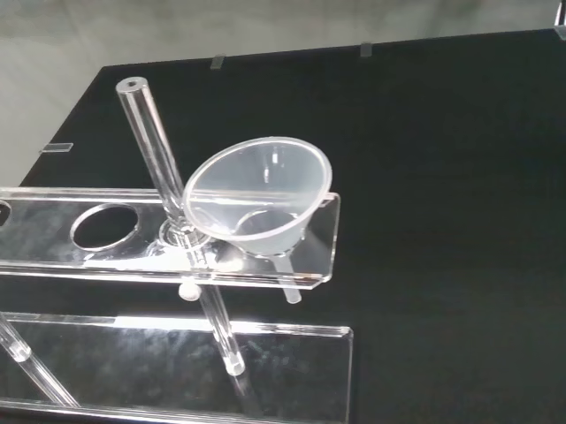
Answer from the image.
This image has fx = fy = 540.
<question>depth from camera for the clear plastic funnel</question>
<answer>approximately 34.9 centimetres</answer>
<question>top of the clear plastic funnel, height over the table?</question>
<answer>approximately 21.9 centimetres</answer>
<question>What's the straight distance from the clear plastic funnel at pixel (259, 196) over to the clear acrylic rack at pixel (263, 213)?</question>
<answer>approximately 1.2 centimetres</answer>
